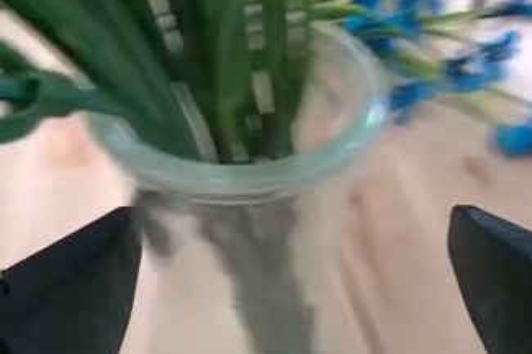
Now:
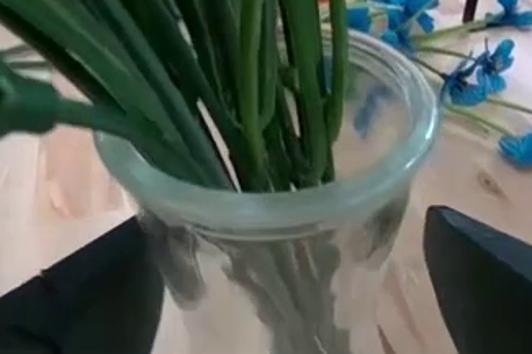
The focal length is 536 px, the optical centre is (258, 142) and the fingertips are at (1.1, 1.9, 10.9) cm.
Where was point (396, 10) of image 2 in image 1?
out of view
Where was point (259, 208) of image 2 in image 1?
[226, 177]
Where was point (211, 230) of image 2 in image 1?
[185, 195]
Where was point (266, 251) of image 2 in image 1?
[231, 214]
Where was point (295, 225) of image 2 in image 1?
[256, 192]
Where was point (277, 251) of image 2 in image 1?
[241, 214]
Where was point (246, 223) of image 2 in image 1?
[214, 190]
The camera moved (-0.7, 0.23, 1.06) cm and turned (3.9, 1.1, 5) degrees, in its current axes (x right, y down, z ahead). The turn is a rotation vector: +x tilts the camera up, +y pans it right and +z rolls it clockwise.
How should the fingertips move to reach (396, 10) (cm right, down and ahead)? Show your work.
Same point in image 1: out of view, so can't triangulate
Depth: about 33.1 cm
Right of the camera = (x - centre x) * depth / focal length = (396 - 258) * 33.1 / 536 = 8.5 cm
Down from the camera = (y - centre y) * depth / focal length = (10 - 142) * 33.1 / 536 = -8.2 cm
Offset = (right, down, depth) - fingertips = (8.5, -8.2, 33.1) - (1.1, 1.9, 10.9) = (7.4, -10.1, 22.2) cm
If I closed now, would that point be between the fingertips? no
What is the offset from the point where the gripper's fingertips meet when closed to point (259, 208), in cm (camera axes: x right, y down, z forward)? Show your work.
Same point in image 1: (226, 177)
Lens distortion: small
With the camera's turn undone = (226, 177) rotated by (-3.9, -1.1, -5) degrees = (220, 217)
Parallax in x = 220 - 259 = -39 px
Pixels from centre = 220 - 258 = -38 px
Depth = (focal length * move right - pixels from centre * move ahead) / parallax = (536 * (-0.7) - (-38) * 1.06) / (-39) = (-375.2 - (-40.28)) / (-39) = -334.92 / (-39) = 8.6 cm
Right of the camera = (x - centre x) * depth / focal length = (259 - 258) * 8.6 / 536 = 0.0 cm
Down from the camera = (y - centre y) * depth / focal length = (208 - 142) * 8.6 / 536 = 1.1 cm
Offset = (right, down, depth) - fingertips = (0.0, 1.1, 8.6) - (1.1, 1.9, 10.9) = (-1.1, -0.8, -2.3) cm
If I closed now, would that point be between the fingertips? maybe
